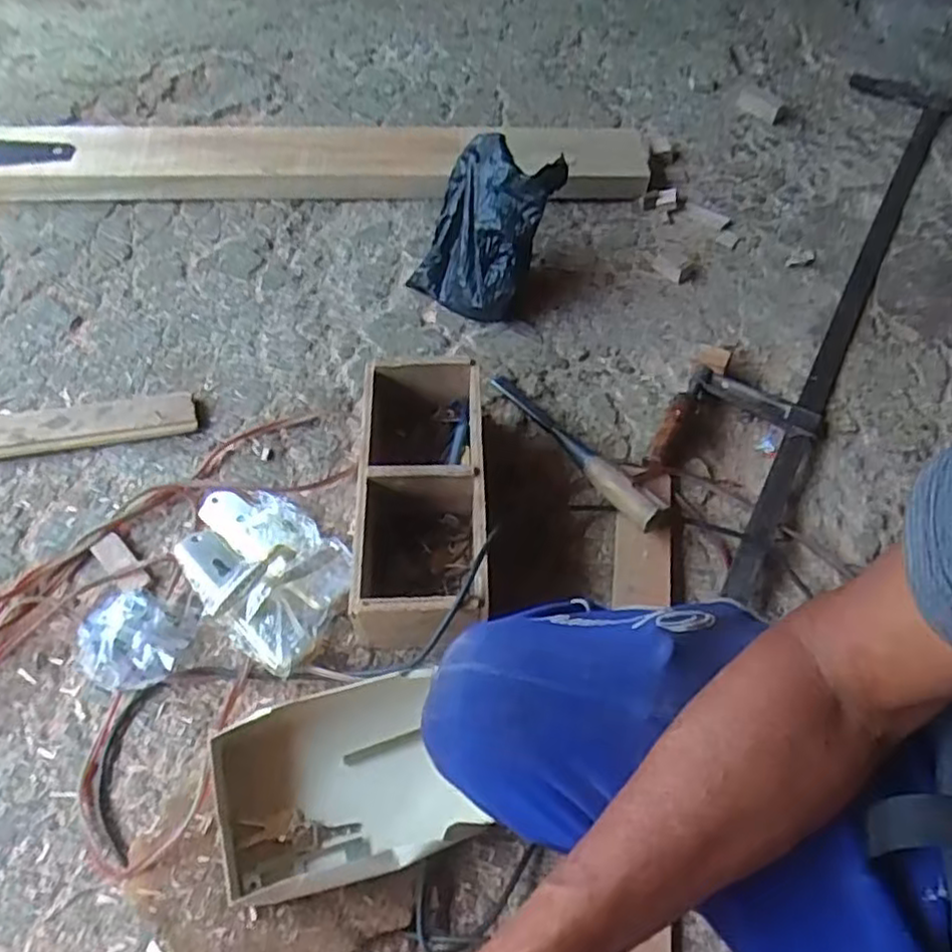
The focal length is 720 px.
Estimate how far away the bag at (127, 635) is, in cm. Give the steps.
Endpoints: (76, 637), (193, 637)
Real span ≈ 11.4 cm
Apparent span = 193 − 76 = 117 px
Distance from the camera = focal length × real span ÷ apparent span = 720 × 11.4 ÷ 117 = 70.2 cm
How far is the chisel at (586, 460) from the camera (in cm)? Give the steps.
Endpoints: (490, 382), (661, 521)
Real span ≈ 25.8 cm
Apparent span = √((661 − 490)² + (521 − 382)²) = 220 px
Distance from the camera = focal length × real span ÷ apparent span = 720 × 25.8 ÷ 220 = 84.4 cm
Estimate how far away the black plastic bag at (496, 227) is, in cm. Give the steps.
Endpoints: (505, 135), (434, 301)
Real span ≈ 23.4 cm
Apparent span = √((505 − 434)² + (301 − 135)²) = 181 px
Distance from the camera = focal length × real span ÷ apparent span = 720 × 23.4 ÷ 181 = 93.1 cm
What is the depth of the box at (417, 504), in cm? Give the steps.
Endpoints: (430, 359), (412, 649)
Real span ≈ 30.3 cm
Apparent span = √((430 − 412)² + (649 − 359)²) = 291 px
Distance from the camera = focal length × real span ÷ apparent span = 720 × 30.3 ÷ 291 = 75.0 cm
